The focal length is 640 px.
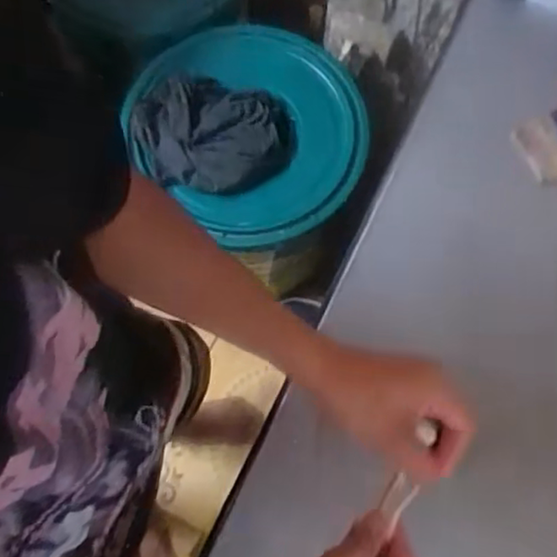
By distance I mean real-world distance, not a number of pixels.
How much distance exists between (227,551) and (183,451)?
2.535ft

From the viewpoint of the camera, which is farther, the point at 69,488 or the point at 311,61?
the point at 311,61

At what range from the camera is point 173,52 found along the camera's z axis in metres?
1.086

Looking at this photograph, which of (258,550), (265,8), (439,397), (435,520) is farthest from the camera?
(265,8)

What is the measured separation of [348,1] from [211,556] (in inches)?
33.86

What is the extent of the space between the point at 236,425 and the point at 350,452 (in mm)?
776

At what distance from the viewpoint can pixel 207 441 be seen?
55.16 inches

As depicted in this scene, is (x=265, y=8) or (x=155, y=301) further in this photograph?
(x=265, y=8)

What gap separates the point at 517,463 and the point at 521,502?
1.55 inches

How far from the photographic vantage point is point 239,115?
101.6 cm

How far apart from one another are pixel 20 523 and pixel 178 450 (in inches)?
41.30

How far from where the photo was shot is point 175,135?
3.337 ft

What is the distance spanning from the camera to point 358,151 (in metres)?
1.067

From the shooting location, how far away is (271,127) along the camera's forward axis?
3.356 ft

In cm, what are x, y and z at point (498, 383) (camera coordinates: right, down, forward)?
(24.6, 11.6, 72.1)

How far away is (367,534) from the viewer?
1.459 ft

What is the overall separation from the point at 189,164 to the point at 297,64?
26.5 centimetres

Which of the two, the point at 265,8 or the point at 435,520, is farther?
the point at 265,8

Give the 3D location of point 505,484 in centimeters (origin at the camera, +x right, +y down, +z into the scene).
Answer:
(24.8, 22.4, 71.4)

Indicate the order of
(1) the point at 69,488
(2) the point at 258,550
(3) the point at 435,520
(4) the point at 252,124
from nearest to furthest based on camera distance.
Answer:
(1) the point at 69,488 → (2) the point at 258,550 → (3) the point at 435,520 → (4) the point at 252,124

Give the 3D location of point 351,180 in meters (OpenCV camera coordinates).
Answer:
(0.124, -0.167, 1.065)

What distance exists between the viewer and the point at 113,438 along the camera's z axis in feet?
1.447

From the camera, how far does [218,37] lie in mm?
1078
